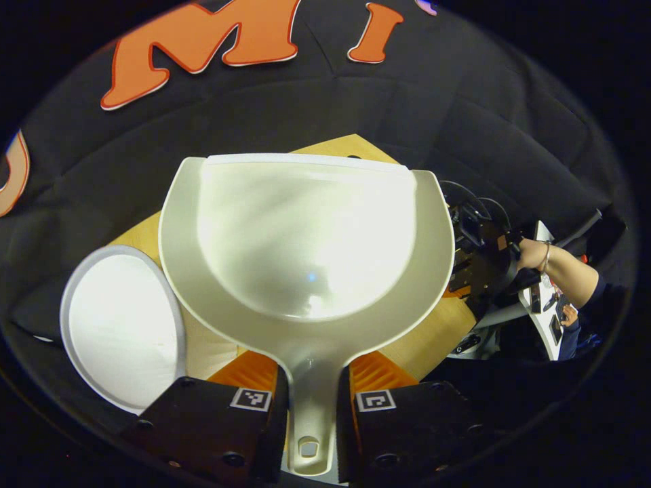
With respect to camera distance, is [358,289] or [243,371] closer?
[243,371]

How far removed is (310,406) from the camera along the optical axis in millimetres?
76

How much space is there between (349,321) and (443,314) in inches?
14.12

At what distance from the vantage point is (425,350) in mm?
347

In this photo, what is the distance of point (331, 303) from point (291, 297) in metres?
0.03

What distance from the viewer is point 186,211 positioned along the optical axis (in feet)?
0.44

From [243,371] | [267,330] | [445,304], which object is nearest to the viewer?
[243,371]

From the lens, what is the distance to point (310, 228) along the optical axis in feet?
0.51

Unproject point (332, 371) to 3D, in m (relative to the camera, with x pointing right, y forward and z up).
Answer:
(0.005, 0.092, -0.073)

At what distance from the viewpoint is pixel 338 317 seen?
143 mm

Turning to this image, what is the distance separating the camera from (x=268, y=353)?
0.10m

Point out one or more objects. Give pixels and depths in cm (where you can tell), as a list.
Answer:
- white round garbage bin [113,325]
- pale dustpan [306,244]: 15.5 cm
- wooden desktop [425,335]: 36.1 cm
- dark sleeve [608,297]

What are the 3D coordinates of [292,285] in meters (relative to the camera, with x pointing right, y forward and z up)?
(-0.023, 0.148, -0.033)

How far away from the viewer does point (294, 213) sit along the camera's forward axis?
15.6 cm

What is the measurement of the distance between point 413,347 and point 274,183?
0.40m

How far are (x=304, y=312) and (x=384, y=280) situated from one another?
63mm

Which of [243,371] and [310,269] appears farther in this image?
[310,269]

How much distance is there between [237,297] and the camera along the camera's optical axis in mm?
139
